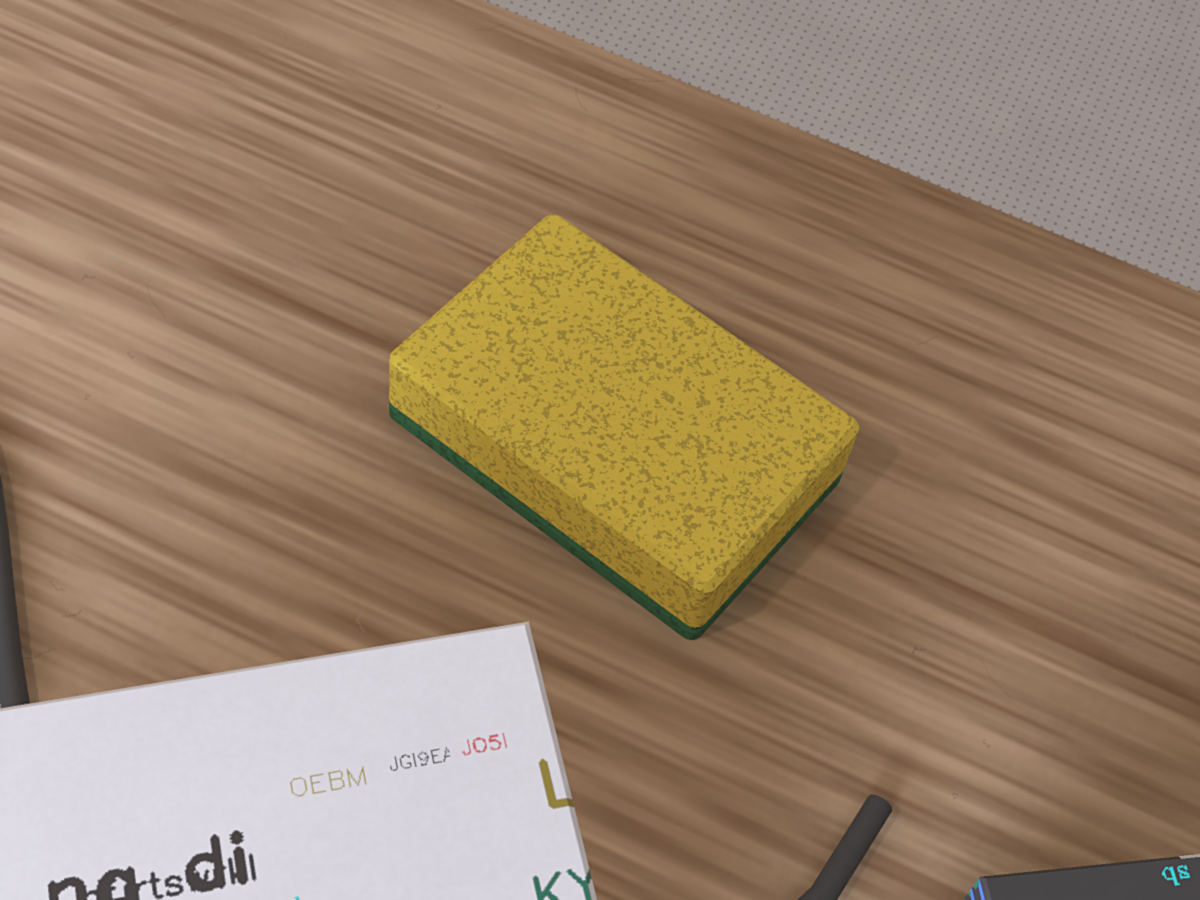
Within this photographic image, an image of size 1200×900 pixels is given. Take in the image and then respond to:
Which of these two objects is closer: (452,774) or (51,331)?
(452,774)

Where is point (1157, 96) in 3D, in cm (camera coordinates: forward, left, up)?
(150.5, -43.0, 27.3)

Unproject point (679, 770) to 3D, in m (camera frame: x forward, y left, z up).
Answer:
(0.487, -0.020, -0.080)

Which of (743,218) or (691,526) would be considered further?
(743,218)

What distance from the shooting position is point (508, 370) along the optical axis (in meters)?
0.514

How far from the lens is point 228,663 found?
0.491 m

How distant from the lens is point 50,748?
0.241 meters

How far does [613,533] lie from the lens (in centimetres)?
49.5

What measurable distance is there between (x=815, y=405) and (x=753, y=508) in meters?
0.038

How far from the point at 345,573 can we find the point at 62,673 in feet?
0.246

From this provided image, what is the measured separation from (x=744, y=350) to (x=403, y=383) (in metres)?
0.092

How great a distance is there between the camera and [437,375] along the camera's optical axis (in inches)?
20.12

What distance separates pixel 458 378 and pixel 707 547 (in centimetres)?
8.0

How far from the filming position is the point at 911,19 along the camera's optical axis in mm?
1526

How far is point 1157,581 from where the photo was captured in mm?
532

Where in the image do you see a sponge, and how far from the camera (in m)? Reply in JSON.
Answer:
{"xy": [620, 422], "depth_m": 0.509}

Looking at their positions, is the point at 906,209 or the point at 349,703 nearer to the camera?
the point at 349,703

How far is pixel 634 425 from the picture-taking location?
0.509 meters
